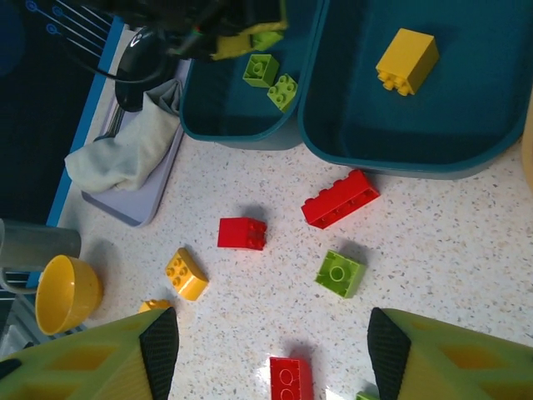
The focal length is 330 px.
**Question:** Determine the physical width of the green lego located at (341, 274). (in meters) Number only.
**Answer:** 0.034

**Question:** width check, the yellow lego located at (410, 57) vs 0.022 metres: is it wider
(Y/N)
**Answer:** Y

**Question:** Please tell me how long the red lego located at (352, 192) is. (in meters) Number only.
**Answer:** 0.063

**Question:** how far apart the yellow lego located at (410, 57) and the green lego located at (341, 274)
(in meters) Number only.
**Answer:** 0.192

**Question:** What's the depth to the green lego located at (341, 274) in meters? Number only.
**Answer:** 0.284

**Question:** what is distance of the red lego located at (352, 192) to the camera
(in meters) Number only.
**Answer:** 0.277

